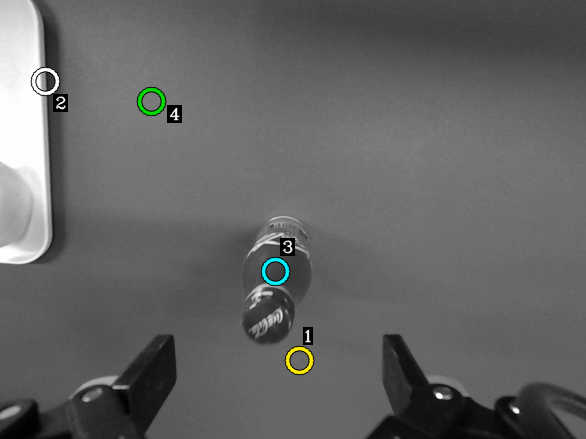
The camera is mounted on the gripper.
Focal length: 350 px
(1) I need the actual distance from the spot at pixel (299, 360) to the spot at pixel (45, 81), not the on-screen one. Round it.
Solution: 38 cm
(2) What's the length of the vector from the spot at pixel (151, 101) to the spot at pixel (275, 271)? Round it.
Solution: 23 cm
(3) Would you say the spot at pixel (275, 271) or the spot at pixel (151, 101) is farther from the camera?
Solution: The spot at pixel (151, 101)
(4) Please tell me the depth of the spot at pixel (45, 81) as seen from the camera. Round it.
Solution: 34 cm
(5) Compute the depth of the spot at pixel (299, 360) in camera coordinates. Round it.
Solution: 38 cm
